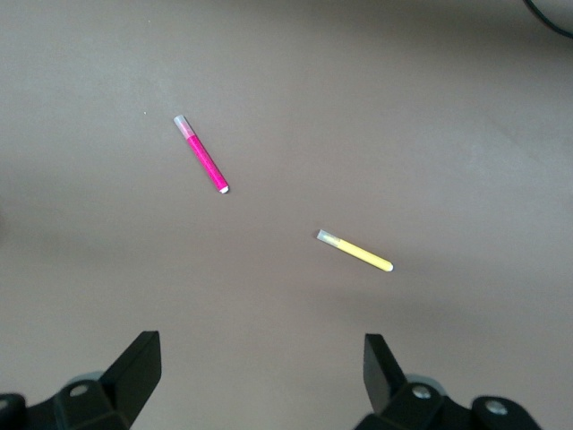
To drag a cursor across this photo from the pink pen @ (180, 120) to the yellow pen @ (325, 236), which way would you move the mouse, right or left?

Right

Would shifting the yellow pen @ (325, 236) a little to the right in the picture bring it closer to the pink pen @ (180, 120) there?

No

